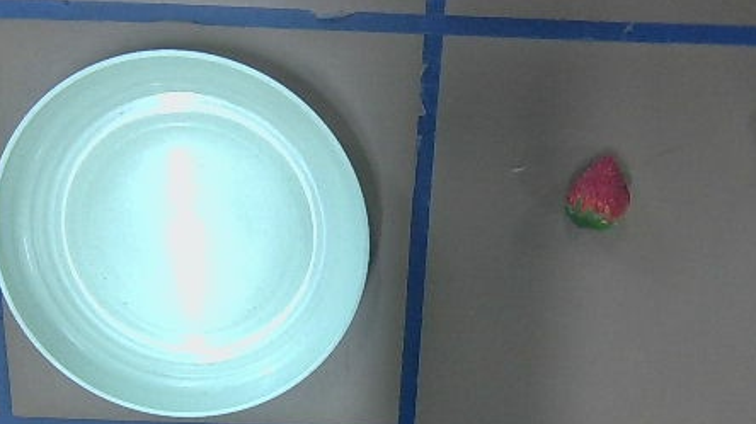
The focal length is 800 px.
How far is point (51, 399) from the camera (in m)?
0.47
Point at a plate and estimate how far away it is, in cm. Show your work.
Pixel: (177, 232)
Edges: (180, 51), (180, 416)
Span in the image = 416 - 51 = 365 px
Real span ≈ 19.6 cm
Distance from the camera = focal length * real span / span in the image = 800 * 19.6 / 365 = 43.0 cm
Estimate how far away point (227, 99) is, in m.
0.40
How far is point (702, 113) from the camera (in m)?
0.42
